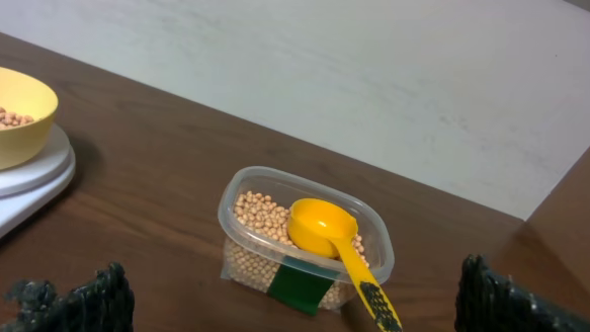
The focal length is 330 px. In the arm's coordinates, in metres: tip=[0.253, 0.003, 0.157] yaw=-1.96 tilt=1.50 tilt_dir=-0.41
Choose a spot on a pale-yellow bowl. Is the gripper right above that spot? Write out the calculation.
Pale-yellow bowl: pixel (2, 87)
Going straight down, the gripper lands: below the image
Offset right in the image ≈ -0.256 m
Offset up in the image ≈ 0.236 m
Image right, in the arm's axes = (cos(yaw), sin(yaw)) = (cos(-1.96), sin(-1.96)) = (-0.379, -0.925)
Image up, in the arm's axes = (-sin(yaw), cos(yaw)) = (0.925, -0.379)
Move = offset right × image right + offset up × image up = -0.256 × (-0.379, -0.925) + 0.236 × (0.925, -0.379) = (0.315, 0.147) m
Target = tip + move = (0.253, 0.003) + (0.315, 0.147) = (0.568, 0.150) m
Distance to move = √(0.315² + 0.147²) = 0.348 m
Lined up (within 0.02 m)? 0.348 ≥ 0.02, so no
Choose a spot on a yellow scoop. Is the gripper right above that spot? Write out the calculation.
Yellow scoop: pixel (322, 226)
Going straight down, the gripper lands: below the image
Offset right in the image ≈ 0.064 m
Offset up in the image ≈ 0.185 m
Image right, in the arm's axes = (cos(yaw), sin(yaw)) = (cos(-1.96), sin(-1.96)) = (-0.379, -0.925)
Image up, in the arm's axes = (-sin(yaw), cos(yaw)) = (0.925, -0.379)
Move = offset right × image right + offset up × image up = 0.064 × (-0.379, -0.925) + 0.185 × (0.925, -0.379) = (0.147, -0.129) m
Target = tip + move = (0.253, 0.003) + (0.147, -0.129) = (0.400, -0.126) m
Distance to move = √(0.147² + (-0.129)²) = 0.196 m
Lined up (within 0.02 m)? 0.196 ≥ 0.02, so no
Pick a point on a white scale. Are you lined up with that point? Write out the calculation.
White scale: pixel (11, 191)
Going straight down, the gripper lands: below the image
Offset right in the image ≈ -0.193 m
Offset up in the image ≈ 0.154 m
Image right, in the arm's axes = (cos(yaw), sin(yaw)) = (cos(-1.96), sin(-1.96)) = (-0.379, -0.925)
Image up, in the arm's axes = (-sin(yaw), cos(yaw)) = (0.925, -0.379)
Move = offset right × image right + offset up × image up = -0.193 × (-0.379, -0.925) + 0.154 × (0.925, -0.379) = (0.216, 0.120) m
Target = tip + move = (0.253, 0.003) + (0.216, 0.120) = (0.469, 0.123) m
Distance to move = √(0.216² + 0.120²) = 0.247 m
Lined up (within 0.02 m)? 0.247 ≥ 0.02, so no
